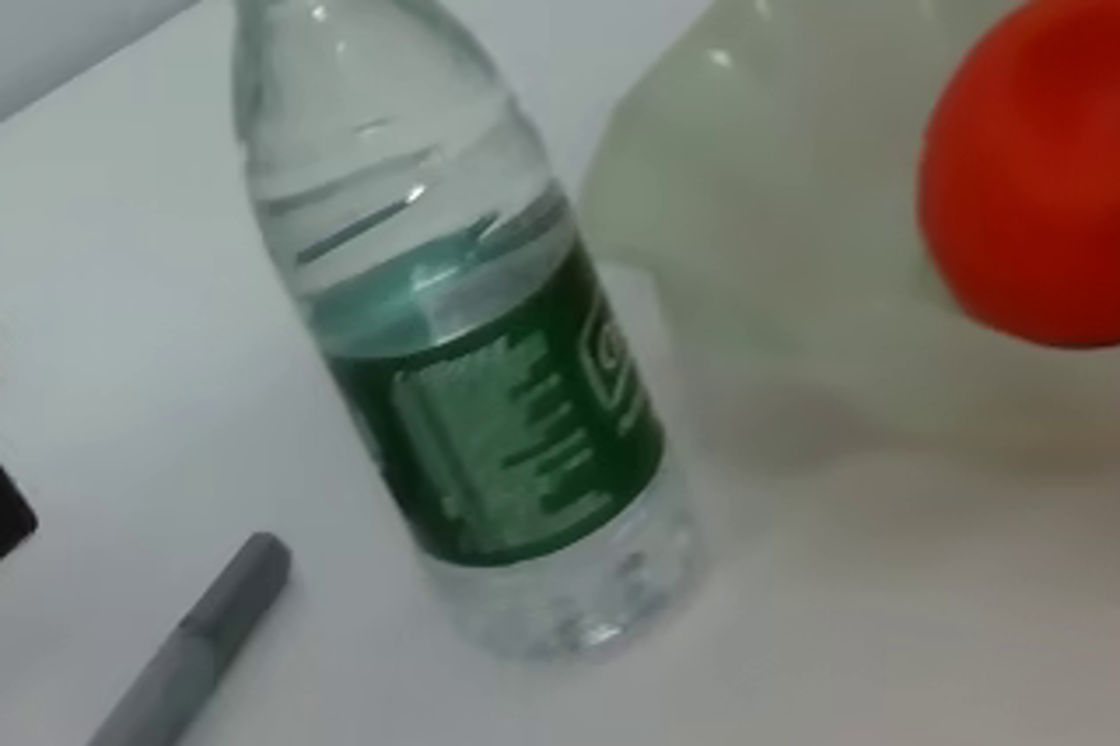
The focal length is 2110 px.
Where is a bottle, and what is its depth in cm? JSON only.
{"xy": [418, 222], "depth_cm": 40.9}
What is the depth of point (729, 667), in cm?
42.3
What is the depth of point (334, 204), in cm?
41.1
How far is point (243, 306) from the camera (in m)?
0.66
